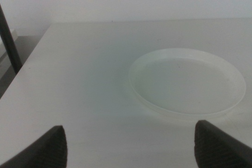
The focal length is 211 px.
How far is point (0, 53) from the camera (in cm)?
51.0
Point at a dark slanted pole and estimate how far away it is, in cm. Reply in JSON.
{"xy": [4, 33], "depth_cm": 38.2}
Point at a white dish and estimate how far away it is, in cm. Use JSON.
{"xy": [187, 84], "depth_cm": 36.7}
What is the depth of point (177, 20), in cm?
60.9
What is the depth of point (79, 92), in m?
0.360
